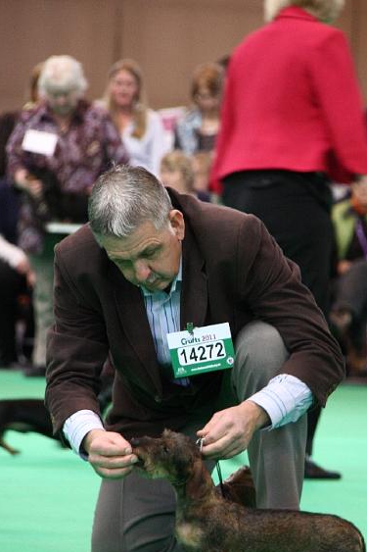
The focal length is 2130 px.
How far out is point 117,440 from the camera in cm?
387

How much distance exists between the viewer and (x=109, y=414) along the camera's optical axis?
470 centimetres

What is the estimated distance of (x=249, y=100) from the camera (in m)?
6.64

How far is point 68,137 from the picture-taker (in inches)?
397

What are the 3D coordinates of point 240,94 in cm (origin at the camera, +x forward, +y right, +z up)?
(672, 18, 57)

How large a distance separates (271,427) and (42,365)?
25.2 ft

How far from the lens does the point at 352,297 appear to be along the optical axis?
11562 mm

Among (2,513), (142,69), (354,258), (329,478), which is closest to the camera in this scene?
(2,513)

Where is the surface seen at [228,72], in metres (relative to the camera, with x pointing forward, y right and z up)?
(6.83, 0.14, 0.65)

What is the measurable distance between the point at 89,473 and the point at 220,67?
5269 mm

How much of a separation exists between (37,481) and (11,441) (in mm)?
1675

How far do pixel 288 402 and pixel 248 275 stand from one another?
31cm

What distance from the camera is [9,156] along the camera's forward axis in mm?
10333

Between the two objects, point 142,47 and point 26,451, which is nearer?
point 26,451

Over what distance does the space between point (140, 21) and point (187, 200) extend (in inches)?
678

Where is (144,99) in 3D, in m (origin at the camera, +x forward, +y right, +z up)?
(11.84, -0.22, 0.98)

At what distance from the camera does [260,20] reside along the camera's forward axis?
70.2 ft

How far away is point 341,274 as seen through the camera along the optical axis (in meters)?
12.1

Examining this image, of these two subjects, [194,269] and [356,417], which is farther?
[356,417]

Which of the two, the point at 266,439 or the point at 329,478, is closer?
the point at 266,439

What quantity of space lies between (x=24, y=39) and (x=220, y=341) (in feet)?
56.6

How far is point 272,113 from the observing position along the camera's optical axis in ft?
21.4

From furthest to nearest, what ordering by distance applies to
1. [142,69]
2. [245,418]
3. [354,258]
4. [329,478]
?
[142,69] → [354,258] → [329,478] → [245,418]
